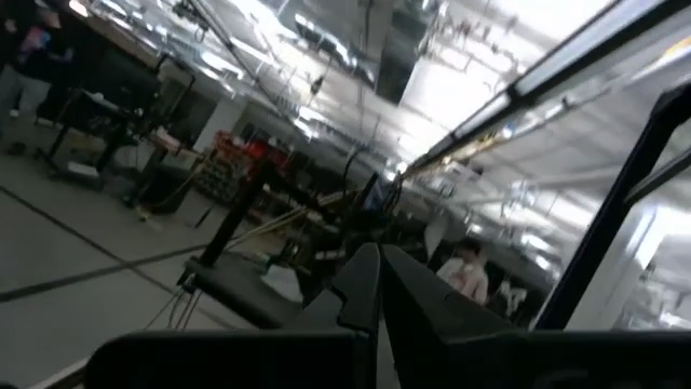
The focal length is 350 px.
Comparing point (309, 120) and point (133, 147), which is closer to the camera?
point (133, 147)

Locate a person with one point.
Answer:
(464, 269)

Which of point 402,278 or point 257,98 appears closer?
point 402,278

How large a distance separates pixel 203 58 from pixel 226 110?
75.6cm

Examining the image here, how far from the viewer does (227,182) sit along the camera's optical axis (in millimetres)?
4535

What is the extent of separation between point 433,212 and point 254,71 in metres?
3.11

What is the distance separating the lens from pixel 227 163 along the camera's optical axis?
14.999 ft

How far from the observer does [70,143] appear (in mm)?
3584

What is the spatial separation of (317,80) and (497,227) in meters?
3.08

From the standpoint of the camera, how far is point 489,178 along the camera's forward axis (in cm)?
457.5

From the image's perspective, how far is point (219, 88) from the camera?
471.6 cm

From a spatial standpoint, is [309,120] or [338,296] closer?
[338,296]

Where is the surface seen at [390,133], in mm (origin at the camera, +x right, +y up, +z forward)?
(577, 894, 4849)

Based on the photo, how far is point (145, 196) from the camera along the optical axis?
3852mm

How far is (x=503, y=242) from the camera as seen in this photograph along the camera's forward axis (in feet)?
15.04

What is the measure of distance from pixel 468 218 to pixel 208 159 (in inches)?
137.93

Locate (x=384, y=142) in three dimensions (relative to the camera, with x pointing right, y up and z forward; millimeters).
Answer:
(503, 775, 4858)

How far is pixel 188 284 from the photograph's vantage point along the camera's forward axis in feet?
3.70
